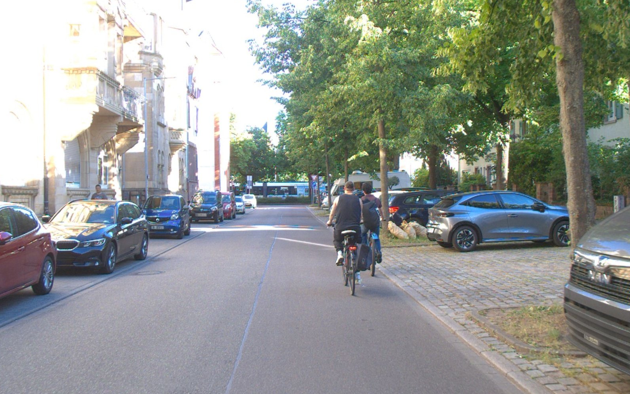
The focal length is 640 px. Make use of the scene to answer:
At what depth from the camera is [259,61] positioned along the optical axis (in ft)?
64.6

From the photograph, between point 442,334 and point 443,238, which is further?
point 443,238

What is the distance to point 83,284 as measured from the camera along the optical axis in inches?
484

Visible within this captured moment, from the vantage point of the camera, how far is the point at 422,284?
36.8 ft

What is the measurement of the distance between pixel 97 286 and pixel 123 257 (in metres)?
2.40

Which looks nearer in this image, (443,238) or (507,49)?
(507,49)

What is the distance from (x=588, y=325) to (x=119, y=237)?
10.7 meters

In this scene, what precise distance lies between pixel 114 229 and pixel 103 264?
3.77 feet

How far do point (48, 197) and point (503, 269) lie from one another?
13.9 meters

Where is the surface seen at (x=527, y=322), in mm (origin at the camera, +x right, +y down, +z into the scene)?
(2409, 1356, 7338)

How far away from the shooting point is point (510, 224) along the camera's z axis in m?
16.1

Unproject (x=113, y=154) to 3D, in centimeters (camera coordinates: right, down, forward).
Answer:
(-844, -170, 2664)

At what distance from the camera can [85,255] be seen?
41.7 ft

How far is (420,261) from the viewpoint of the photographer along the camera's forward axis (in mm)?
14761

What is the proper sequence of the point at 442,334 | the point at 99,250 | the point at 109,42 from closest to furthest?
the point at 442,334 → the point at 99,250 → the point at 109,42

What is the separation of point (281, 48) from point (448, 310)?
1237cm

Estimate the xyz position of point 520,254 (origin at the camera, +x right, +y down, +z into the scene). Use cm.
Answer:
(481, 128, 1509)

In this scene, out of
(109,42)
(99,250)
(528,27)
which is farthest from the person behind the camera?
(109,42)

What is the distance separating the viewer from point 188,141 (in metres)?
47.6

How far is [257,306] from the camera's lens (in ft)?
30.1

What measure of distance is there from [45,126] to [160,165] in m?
16.9

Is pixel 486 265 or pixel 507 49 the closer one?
pixel 507 49

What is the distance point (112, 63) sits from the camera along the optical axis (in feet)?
73.9
